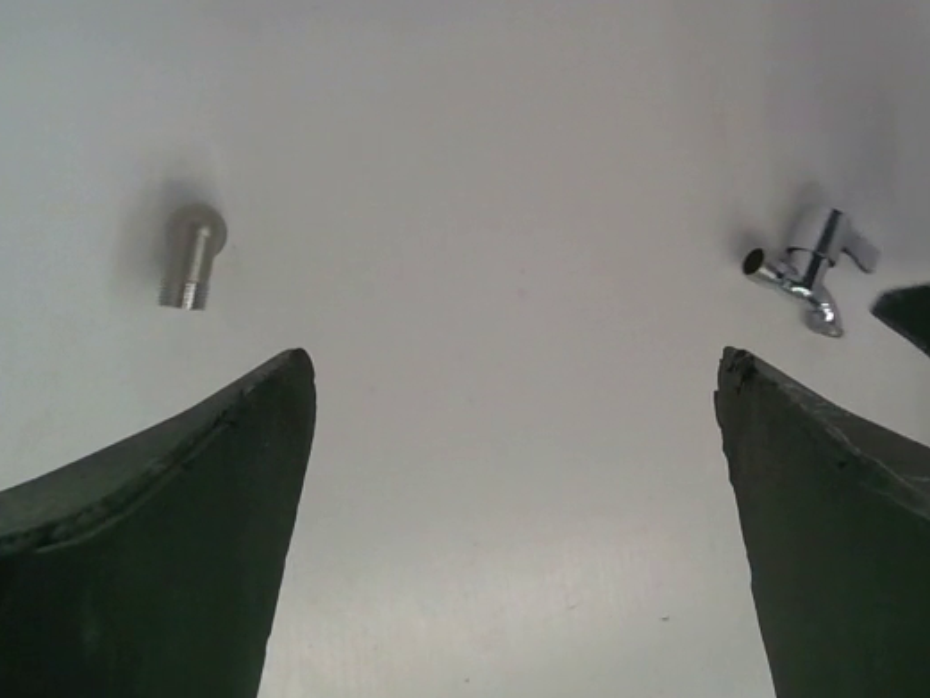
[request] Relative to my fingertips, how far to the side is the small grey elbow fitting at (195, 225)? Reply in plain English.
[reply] To be in line with the small grey elbow fitting at (195, 225), the fingertips should slide 13.9 cm to the left.
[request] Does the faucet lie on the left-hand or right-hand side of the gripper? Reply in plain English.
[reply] Aligning the TCP with the faucet requires a shift to the right.
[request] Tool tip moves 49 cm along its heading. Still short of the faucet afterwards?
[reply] No
